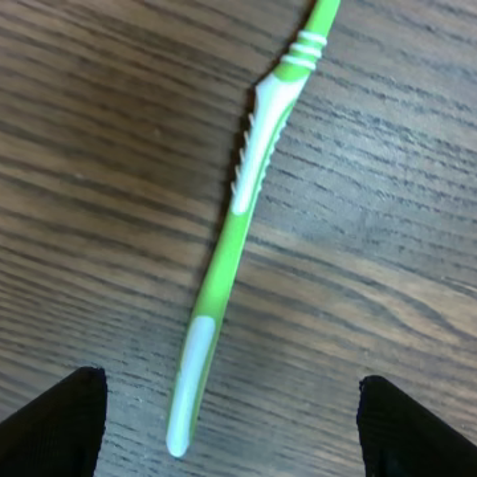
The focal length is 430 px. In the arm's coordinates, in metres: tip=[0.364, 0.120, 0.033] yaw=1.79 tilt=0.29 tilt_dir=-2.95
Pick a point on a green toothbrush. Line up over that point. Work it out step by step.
Green toothbrush: pixel (280, 86)
Where the gripper would land: (225, 328)
Offset right in the picture ≈ 0.015 m
Offset up in the picture ≈ 0.071 m
Picture right, in the arm's axes = (cos(yaw), sin(yaw)) = (cos(1.79), sin(1.79)) = (-0.217, 0.976)
Picture up, in the arm's axes = (-sin(yaw), cos(yaw)) = (-0.976, -0.217)
Move = offset right × picture right + offset up × picture up = 0.015 × (-0.217, 0.976) + 0.071 × (-0.976, -0.217) = (-0.073, -0.001) m
New position = tip + move = (0.364, 0.120) + (-0.073, -0.001) = (0.291, 0.119) m
Distance to move = √((-0.073)² + (-0.001)²) = 0.073 m
Lined up before moving (within 0.02 m)? 0.073 ≥ 0.02, so no
